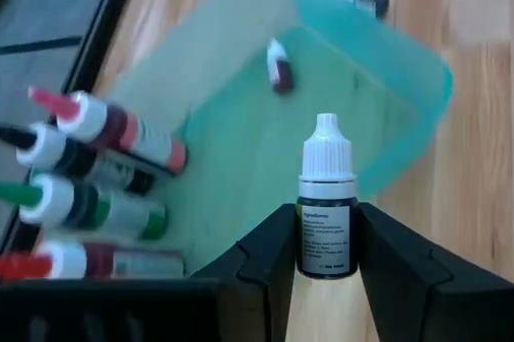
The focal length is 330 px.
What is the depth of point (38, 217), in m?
0.188
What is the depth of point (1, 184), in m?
0.177
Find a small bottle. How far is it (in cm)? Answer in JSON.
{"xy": [326, 204], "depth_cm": 9.2}
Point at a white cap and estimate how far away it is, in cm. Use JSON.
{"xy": [48, 214], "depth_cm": 19.0}
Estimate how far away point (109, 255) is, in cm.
19.4
